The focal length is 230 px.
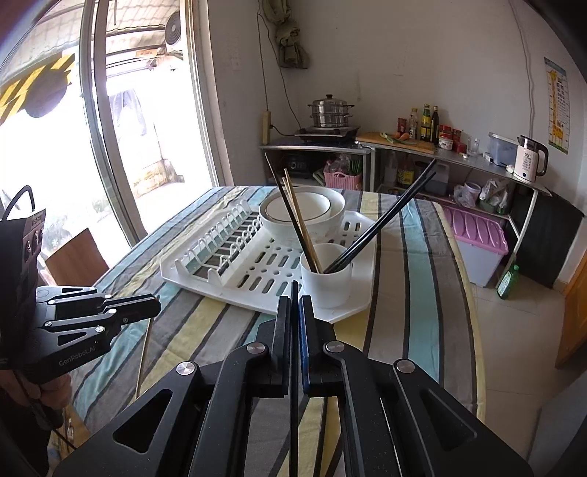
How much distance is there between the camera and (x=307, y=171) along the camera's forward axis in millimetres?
1452

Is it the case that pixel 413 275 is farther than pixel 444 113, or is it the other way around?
pixel 444 113

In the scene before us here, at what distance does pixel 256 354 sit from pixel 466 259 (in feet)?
4.559

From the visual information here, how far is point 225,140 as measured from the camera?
117.2 centimetres

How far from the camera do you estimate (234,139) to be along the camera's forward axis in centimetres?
122.4

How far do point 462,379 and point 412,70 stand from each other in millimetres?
1644

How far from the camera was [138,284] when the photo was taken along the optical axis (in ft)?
1.234

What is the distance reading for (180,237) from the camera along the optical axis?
50.4cm

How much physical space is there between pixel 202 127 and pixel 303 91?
85.5 centimetres

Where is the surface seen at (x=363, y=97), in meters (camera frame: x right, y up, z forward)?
(0.500, 1.038, 1.277)

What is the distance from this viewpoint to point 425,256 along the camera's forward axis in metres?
0.362

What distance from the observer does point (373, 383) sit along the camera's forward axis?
58mm

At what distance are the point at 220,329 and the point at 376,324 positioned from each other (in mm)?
212

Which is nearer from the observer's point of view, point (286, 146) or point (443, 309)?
point (443, 309)

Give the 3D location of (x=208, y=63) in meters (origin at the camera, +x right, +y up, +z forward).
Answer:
(-0.465, 1.024, 0.893)

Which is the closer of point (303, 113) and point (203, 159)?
point (203, 159)

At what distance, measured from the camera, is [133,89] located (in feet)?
5.537
